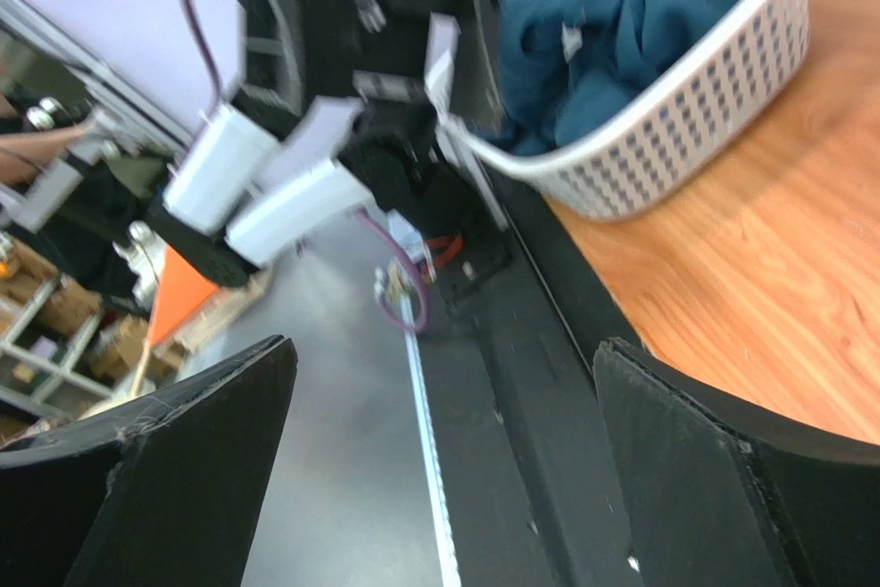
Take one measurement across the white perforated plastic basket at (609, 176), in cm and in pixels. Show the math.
Real span ≈ 19.4 cm
Opposite edges: (514, 178), (801, 60)
Span in the image = √((801 − 514)² + (178 − 60)²) = 310 px
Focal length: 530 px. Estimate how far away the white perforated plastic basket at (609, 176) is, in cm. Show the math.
Depth = focal length × real span / span in the image = 530 × 19.4 / 310 = 33.2 cm
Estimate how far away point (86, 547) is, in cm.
6.7
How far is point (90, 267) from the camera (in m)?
1.506
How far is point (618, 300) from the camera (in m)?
0.342
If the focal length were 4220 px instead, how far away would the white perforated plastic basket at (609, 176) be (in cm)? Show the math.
Depth = focal length × real span / span in the image = 4220 × 19.4 / 310 = 264.1 cm
